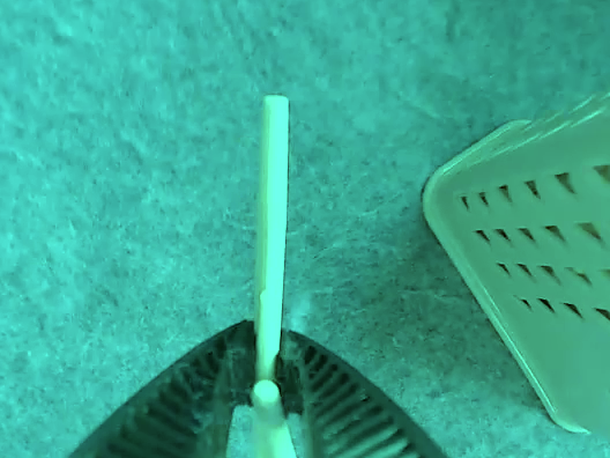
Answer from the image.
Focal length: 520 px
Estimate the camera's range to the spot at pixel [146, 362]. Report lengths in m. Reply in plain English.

Roughly 0.216 meters from the viewpoint.

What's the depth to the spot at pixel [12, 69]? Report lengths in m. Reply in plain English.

Roughly 0.208 meters from the viewpoint.

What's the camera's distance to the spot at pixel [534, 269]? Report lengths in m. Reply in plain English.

About 0.187 meters.

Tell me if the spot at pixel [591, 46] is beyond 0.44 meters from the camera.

Nope

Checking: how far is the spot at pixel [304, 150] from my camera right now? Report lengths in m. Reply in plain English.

It's 0.230 meters away.

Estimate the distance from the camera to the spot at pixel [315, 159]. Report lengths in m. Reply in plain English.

0.231 meters.

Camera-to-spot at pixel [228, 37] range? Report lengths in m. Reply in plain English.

Approximately 0.224 meters.

